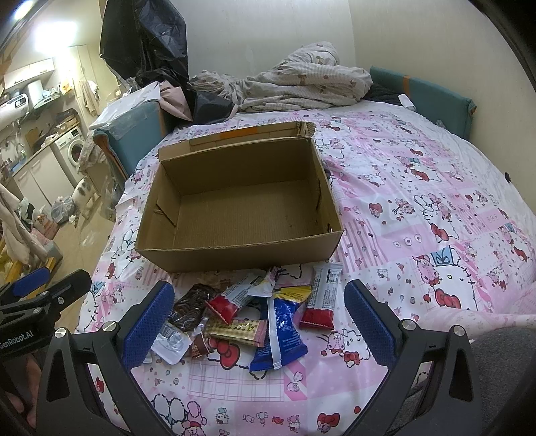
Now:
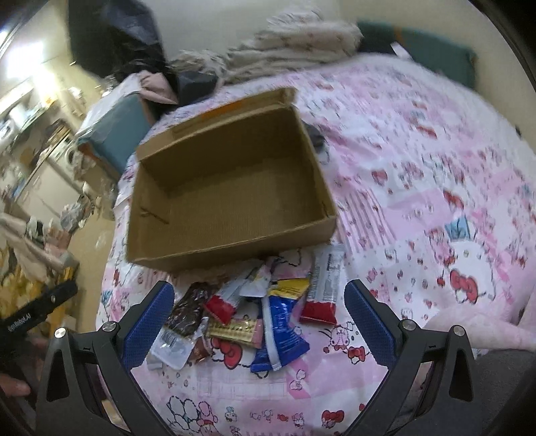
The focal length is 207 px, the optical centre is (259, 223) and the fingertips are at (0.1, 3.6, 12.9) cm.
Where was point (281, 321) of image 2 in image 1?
[285, 320]
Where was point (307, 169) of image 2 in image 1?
[314, 195]
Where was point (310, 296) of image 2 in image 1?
[310, 303]
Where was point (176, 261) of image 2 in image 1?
[182, 258]
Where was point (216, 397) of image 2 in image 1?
[207, 397]
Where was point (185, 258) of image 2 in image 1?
[194, 255]
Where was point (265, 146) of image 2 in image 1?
[277, 169]
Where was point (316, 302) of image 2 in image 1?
[315, 309]
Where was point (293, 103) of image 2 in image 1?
[309, 135]
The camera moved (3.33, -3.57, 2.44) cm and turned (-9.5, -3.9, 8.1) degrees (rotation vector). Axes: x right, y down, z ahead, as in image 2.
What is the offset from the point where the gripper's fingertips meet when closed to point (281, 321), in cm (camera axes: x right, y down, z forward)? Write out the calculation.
Match in image 1: (285, 320)
Lens distortion: small
With the camera's turn undone = (285, 320) rotated by (9.5, 3.9, -8.1) degrees = (308, 277)
Shift in y = 277 - 321 = -44 px
Pixels from centre = 277 - 223 = 54 px
Depth = (focal length * move down - pixels from centre * move ahead) / shift = (207 * (-3.57) - 54 * 2.44) / (-44) = (-738.99 - 131.76) / (-44) = -870.75 / (-44) = 19.8 cm
Right of the camera ≈ 2.3 cm
Down from the camera ≈ 10.2 cm
From the fingertips = (right, down, depth) - fingertips = (2.3, 10.2, 19.8) - (0.1, 3.6, 12.9) = (2.2, 6.6, 6.9) cm
Between the fingers? no
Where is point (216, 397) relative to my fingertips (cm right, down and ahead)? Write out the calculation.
Match in image 1: (207, 397)
Lens distortion: too large to triangulate
Estimated depth ≈ 18.4 cm
Right of the camera ≈ -5.4 cm
Down from the camera ≈ 21.5 cm
From the fingertips = (right, down, depth) - fingertips = (-5.4, 21.5, 18.4) - (0.1, 3.6, 12.9) = (-5.5, 17.9, 5.5) cm
Between the fingers? no
